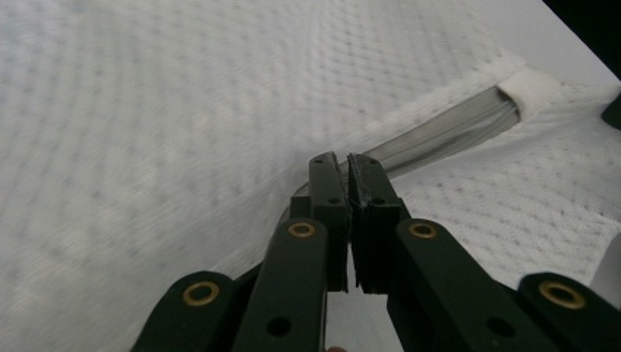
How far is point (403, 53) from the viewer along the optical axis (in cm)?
18.3

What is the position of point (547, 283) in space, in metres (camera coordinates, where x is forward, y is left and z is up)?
(0.060, -0.045, -0.020)

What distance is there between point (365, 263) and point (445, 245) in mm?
22

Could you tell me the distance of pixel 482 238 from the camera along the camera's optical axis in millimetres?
174

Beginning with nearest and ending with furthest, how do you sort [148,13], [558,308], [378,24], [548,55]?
[558,308] < [148,13] < [378,24] < [548,55]

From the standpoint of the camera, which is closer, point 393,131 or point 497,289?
point 497,289

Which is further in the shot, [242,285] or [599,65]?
[599,65]

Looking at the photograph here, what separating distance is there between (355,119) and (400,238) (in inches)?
3.85

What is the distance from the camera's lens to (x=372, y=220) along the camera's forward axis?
8.0cm

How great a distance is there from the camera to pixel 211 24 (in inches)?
5.86

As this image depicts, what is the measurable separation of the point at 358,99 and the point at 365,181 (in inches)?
3.31

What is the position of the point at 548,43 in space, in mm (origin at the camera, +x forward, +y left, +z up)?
(286, -216, 121)

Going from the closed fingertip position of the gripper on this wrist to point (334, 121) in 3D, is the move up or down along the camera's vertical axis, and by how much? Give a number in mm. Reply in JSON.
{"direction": "up", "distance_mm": 29}

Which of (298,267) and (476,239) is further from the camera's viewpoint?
(476,239)

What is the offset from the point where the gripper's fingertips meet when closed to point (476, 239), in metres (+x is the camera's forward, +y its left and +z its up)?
(0.061, -0.081, -0.033)

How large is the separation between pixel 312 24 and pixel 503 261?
16.8cm

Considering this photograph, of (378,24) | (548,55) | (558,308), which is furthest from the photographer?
(548,55)

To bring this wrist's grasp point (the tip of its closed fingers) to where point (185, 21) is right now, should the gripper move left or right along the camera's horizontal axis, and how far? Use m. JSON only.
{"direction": "left", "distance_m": 0.067}

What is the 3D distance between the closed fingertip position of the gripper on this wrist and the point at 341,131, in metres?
0.049

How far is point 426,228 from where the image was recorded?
0.074 m

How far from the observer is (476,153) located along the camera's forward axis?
184 mm

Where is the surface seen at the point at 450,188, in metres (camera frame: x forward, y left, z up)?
(0.175, -0.077, -0.007)

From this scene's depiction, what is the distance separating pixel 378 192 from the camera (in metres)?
0.086

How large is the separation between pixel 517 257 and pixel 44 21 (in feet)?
0.802

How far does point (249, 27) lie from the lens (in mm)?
158

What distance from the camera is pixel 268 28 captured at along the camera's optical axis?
162mm

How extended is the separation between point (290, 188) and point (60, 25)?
0.353 ft
